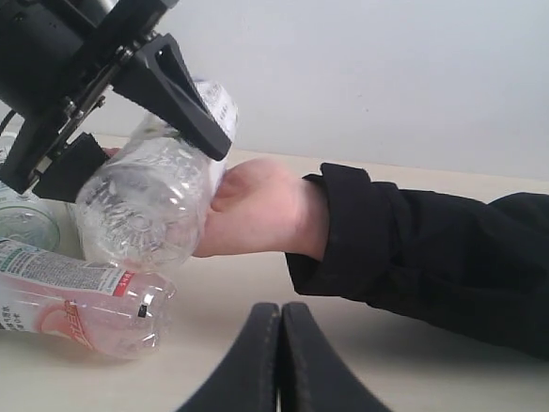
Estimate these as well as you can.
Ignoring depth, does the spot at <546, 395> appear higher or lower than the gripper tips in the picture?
lower
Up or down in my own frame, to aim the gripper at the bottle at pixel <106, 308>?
down
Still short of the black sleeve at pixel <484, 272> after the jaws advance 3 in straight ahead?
yes
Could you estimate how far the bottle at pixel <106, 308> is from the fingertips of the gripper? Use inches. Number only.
7.9
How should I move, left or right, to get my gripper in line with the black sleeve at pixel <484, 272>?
right
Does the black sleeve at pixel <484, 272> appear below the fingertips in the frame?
no
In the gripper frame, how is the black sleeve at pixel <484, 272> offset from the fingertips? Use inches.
5.4 to the right, 2.9 down, 6.5 forward
